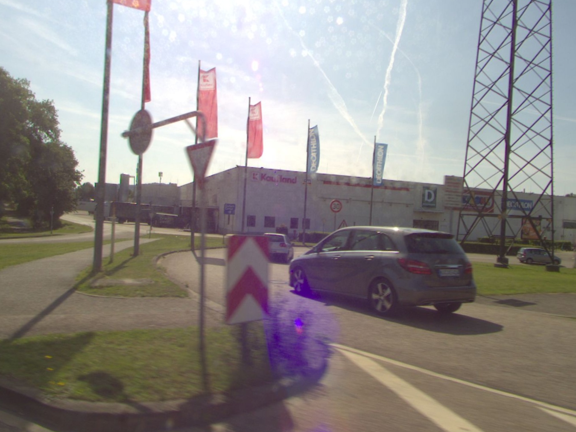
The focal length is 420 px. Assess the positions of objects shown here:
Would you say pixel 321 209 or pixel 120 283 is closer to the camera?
pixel 120 283

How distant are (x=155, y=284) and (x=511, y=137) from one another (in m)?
35.2

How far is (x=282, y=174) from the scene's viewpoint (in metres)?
62.6

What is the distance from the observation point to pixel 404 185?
231ft

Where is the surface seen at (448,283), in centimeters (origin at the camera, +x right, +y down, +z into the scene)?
(253, 102, 669)

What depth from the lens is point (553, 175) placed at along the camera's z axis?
31853 mm

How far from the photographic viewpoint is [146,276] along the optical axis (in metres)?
10.7

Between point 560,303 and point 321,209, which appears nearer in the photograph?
point 560,303

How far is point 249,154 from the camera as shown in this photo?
114 ft

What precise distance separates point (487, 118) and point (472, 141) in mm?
2723

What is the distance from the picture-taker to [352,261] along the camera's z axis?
317 inches

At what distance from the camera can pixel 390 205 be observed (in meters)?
69.4

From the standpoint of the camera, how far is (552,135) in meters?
32.0

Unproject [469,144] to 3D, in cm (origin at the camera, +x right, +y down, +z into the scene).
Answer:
(1477, -562, 3449)

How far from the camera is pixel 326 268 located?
863 cm

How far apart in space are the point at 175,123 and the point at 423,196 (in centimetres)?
7096

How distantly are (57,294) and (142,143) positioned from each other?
4542 mm

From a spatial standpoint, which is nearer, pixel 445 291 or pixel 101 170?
pixel 445 291

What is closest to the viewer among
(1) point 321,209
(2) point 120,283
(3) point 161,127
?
(3) point 161,127

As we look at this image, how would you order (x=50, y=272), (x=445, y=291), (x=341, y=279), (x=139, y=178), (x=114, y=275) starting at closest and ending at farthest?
(x=445, y=291) < (x=341, y=279) < (x=114, y=275) < (x=50, y=272) < (x=139, y=178)

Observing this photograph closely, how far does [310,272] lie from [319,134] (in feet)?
107

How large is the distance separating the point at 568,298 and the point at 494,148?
2403 centimetres

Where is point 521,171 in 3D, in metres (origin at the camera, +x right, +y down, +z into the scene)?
(19.10, -3.47, 34.77)
